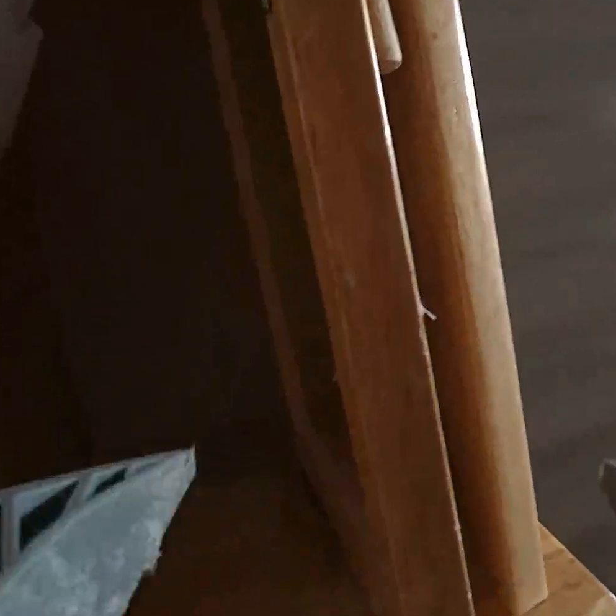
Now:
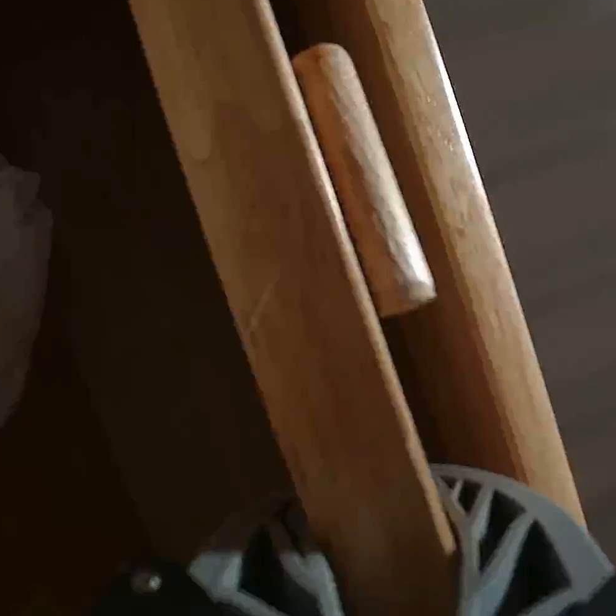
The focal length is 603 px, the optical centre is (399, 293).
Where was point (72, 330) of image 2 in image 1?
[30, 182]
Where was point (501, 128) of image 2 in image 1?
hidden
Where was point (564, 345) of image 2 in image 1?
hidden
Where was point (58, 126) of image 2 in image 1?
out of view
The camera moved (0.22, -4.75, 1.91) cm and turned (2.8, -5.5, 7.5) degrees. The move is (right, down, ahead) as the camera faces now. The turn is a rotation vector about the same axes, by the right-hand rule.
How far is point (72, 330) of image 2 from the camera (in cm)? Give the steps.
Match in image 1: (30, 182)
Lens distortion: too large to triangulate
Depth ~ 37.3 cm
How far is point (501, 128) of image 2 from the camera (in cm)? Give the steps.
Match in image 1: hidden, so can't triangulate
Depth ~ 100.1 cm
